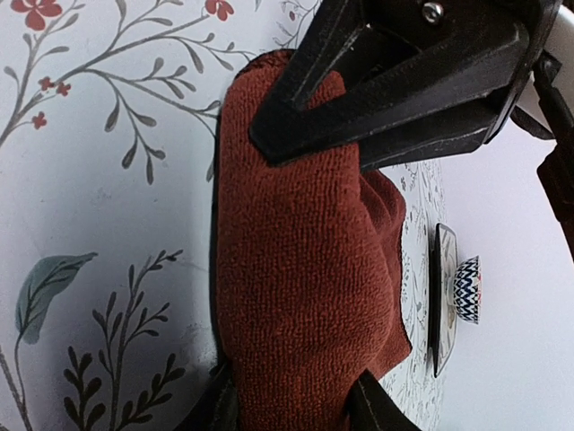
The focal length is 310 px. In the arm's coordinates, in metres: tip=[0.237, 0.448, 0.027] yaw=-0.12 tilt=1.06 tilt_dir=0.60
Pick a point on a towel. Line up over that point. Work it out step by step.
Towel: pixel (309, 228)
Where the gripper would land: (249, 359)
Error right in the picture ~ -0.010 m (measured in the arm's xy plane; from this camera angle, the point appears right of the landing spot)
Error up in the picture ~ 0.046 m
Picture right, in the arm's axes = (cos(yaw), sin(yaw)) = (cos(-0.12), sin(-0.12)) = (0.993, -0.120)
Picture up, in the arm's axes = (-sin(yaw), cos(yaw)) = (0.120, 0.993)
Move = error right * picture right + error up * picture up = -0.010 * (0.993, -0.120) + 0.046 * (0.120, 0.993) = (-0.004, 0.047) m
Target = tip + move = (0.237, 0.448) + (-0.004, 0.047) = (0.233, 0.495) m
Length of the move = sqrt((-0.004)**2 + 0.047**2) = 0.047 m
Lined up before moving (within 0.02 m)? 0.047 >= 0.02, so no
